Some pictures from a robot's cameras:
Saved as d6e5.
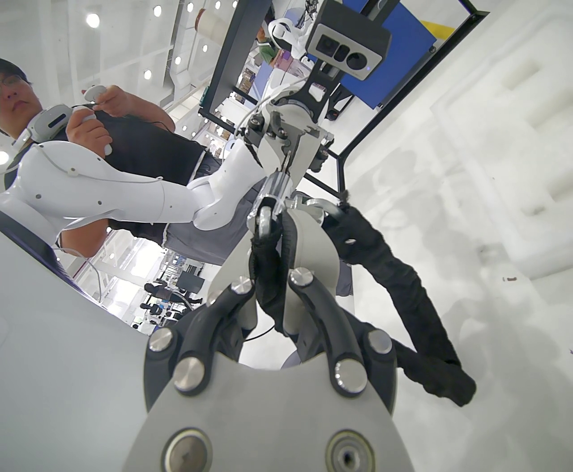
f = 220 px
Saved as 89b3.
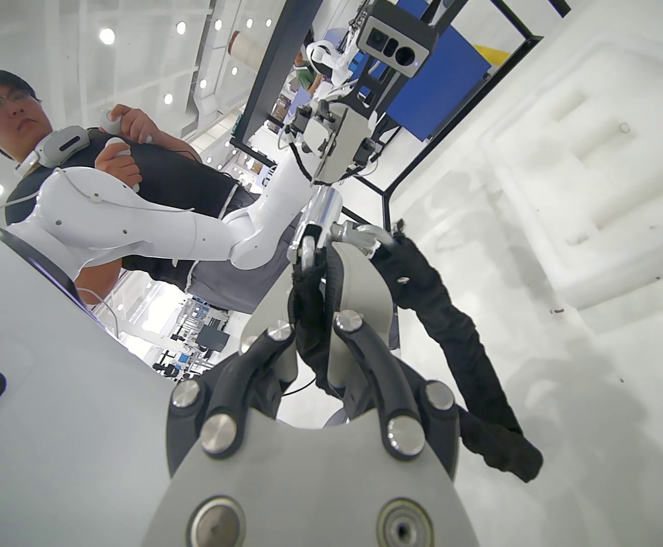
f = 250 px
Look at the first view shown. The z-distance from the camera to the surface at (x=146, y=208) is 362 mm.
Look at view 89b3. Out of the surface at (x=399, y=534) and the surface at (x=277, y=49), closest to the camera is the surface at (x=399, y=534).
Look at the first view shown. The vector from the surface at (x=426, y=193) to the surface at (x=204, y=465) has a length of 410 mm.
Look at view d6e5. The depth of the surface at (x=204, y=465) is 43 mm.
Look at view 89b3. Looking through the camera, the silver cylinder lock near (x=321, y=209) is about 128 mm away.
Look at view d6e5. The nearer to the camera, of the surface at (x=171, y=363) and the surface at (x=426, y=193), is the surface at (x=171, y=363).
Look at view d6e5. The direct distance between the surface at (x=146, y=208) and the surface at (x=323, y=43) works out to 343 mm.
